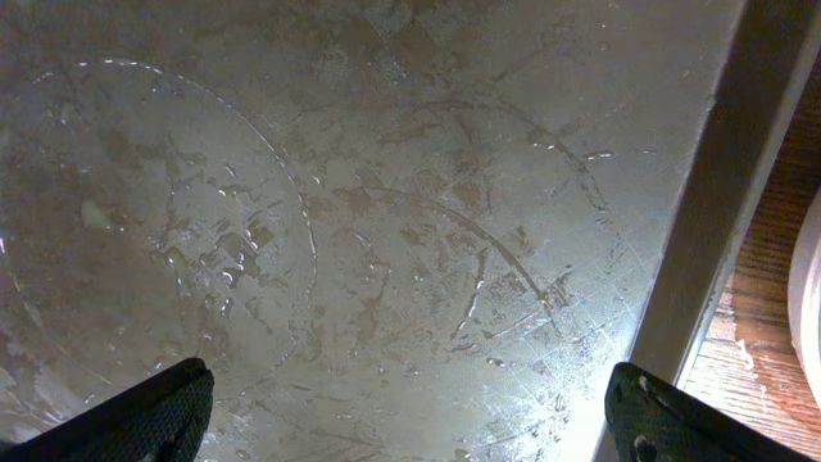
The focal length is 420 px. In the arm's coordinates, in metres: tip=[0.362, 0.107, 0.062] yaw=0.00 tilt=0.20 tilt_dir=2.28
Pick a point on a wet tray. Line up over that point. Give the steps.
Wet tray: at (384, 193)
Spot straight below the gripper: (430, 271)
Offset right in the image ≈ -0.017 m
Offset up in the image ≈ 0.030 m
Image right, in the arm's axes = (cos(yaw), sin(yaw)) = (cos(0.00), sin(0.00)) = (1.000, 0.000)
Image up, in the arm's axes = (-sin(yaw), cos(yaw)) = (0.000, 1.000)
Move = offset right · image right + offset up · image up = -0.017 · (1.000, 0.000) + 0.030 · (0.000, 1.000) = (-0.017, 0.030) m
Target = tip + move = (0.362, 0.107) + (-0.017, 0.030) = (0.345, 0.137) m
Length of the move = √((-0.017)² + 0.030²) = 0.034 m
Lined up already (within 0.02 m)? 0.034 ≥ 0.02, so no
